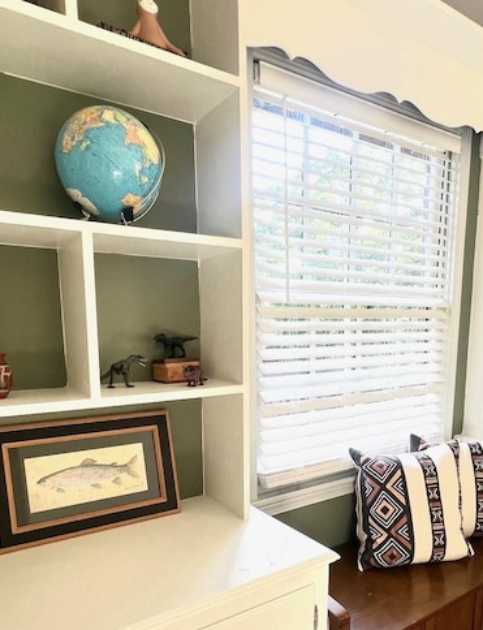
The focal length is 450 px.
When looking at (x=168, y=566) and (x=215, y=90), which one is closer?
(x=168, y=566)

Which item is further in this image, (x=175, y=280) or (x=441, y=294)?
(x=441, y=294)

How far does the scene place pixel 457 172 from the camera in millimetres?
2129

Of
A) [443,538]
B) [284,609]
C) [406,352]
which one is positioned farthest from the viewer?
[406,352]

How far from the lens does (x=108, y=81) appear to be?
1207 millimetres

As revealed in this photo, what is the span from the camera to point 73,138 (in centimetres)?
107

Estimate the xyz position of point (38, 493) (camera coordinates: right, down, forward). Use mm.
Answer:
(-505, 450, 1085)

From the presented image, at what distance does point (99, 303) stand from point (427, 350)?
150 cm

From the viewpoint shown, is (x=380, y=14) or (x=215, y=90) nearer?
(x=215, y=90)

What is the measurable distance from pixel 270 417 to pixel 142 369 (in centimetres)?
52

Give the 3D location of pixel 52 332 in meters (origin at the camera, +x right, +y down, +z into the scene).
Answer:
(-0.49, 0.05, 1.19)

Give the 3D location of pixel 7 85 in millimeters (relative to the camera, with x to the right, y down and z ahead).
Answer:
(-550, -526, 1171)

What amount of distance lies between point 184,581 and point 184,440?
1.64 feet

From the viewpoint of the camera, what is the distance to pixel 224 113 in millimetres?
1268

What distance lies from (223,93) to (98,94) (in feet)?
1.07

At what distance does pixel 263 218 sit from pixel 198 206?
26 cm

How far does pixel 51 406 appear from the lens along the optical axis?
933 mm

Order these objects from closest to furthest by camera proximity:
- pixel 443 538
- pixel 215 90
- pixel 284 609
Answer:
pixel 284 609, pixel 215 90, pixel 443 538

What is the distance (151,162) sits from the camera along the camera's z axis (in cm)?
110

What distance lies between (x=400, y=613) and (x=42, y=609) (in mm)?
1090

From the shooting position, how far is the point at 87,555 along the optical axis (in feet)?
3.32

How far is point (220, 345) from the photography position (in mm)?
1302

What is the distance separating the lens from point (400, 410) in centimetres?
197
